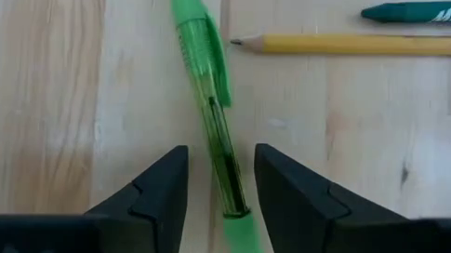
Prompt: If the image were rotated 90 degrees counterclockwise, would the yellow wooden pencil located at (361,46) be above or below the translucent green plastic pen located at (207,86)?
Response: above

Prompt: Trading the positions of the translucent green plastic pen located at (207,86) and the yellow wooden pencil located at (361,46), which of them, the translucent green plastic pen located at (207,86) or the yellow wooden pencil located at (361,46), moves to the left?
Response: the yellow wooden pencil

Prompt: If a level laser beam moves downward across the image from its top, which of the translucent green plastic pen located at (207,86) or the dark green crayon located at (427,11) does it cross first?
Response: the dark green crayon

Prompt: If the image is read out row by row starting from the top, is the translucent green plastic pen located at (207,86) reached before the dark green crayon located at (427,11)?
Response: no

